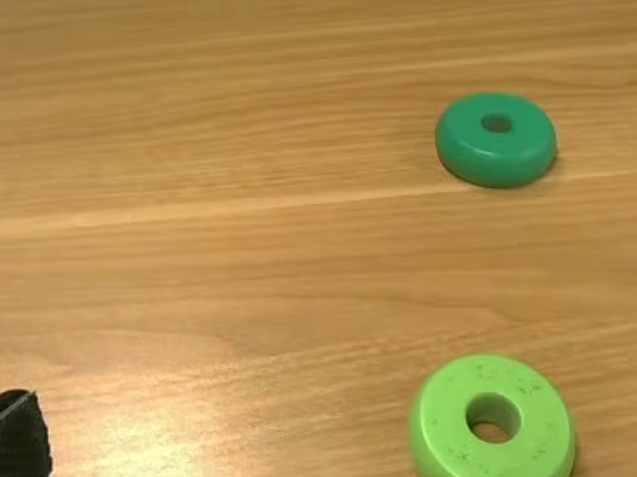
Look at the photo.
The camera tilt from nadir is 44°.
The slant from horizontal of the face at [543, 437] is 1°.
